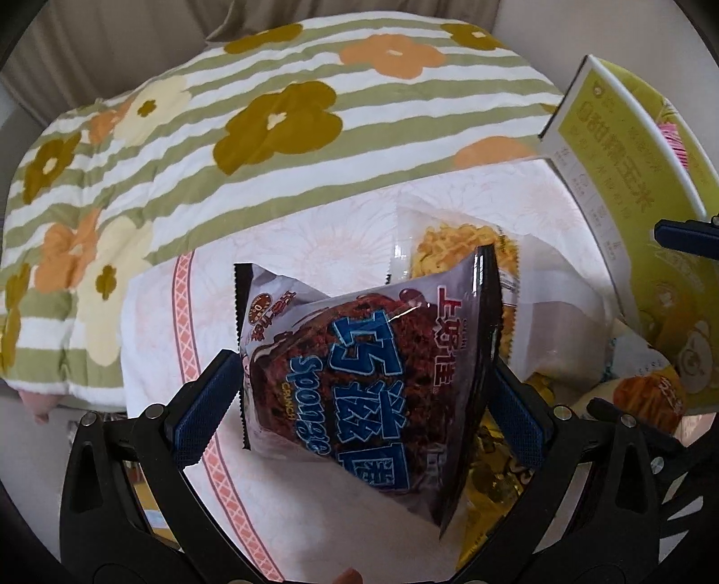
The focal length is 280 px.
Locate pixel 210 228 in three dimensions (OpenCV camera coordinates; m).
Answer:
(-0.234, -0.075, 0.386)

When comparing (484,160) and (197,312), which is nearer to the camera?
(197,312)

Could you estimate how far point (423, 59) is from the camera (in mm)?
576

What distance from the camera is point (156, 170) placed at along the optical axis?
1.494 feet

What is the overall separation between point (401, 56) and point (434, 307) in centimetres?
79.4

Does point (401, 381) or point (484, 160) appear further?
point (484, 160)

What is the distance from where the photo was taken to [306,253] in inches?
7.38

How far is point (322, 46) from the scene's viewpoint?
23.48 inches

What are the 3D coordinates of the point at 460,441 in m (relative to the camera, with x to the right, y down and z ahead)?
(0.035, 0.057, 0.078)

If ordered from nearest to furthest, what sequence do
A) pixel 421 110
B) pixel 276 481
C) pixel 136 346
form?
1. pixel 276 481
2. pixel 136 346
3. pixel 421 110

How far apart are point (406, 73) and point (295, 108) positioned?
0.299 m

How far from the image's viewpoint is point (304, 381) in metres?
0.092

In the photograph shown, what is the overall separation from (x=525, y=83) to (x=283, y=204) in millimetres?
761

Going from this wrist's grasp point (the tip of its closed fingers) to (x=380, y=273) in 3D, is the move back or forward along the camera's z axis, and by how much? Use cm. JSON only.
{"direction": "forward", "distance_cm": 5.0}

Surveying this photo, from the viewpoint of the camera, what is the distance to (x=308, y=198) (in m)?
0.414

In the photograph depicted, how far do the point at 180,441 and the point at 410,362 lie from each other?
0.076 meters

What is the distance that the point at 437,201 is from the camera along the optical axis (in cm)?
20.2

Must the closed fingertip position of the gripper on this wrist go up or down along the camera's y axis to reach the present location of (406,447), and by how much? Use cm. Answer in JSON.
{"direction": "down", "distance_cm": 2.5}

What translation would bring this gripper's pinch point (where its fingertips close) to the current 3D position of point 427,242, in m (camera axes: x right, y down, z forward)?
(0.044, -0.056, 0.041)

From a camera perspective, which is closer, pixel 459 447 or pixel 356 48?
pixel 459 447

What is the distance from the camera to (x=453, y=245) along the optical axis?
0.531ft

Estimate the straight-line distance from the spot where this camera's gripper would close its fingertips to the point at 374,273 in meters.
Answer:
0.063

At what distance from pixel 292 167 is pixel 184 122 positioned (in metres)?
0.380

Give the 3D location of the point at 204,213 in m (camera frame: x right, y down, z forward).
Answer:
(-0.257, -0.104, 0.399)

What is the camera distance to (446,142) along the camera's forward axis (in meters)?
0.465

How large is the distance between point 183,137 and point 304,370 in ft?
2.152

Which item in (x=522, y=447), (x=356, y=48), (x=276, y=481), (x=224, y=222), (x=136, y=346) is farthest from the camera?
(x=356, y=48)
